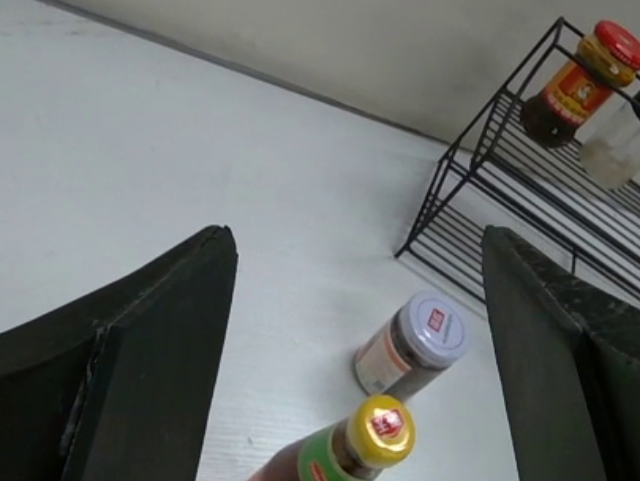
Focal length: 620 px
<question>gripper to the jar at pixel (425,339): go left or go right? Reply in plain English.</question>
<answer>Relative to the end effector, the jar at pixel (425,339) falls on the right.</answer>
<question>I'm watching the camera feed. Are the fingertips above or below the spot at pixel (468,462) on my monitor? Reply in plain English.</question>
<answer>In the frame, the fingertips are above the spot at pixel (468,462).</answer>
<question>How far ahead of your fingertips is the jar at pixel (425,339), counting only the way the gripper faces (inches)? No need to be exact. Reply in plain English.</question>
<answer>For the fingertips to be even with the jar at pixel (425,339), the arm must advance 5 in.</answer>
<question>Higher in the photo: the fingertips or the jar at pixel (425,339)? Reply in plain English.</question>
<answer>The fingertips are higher in the photo.</answer>
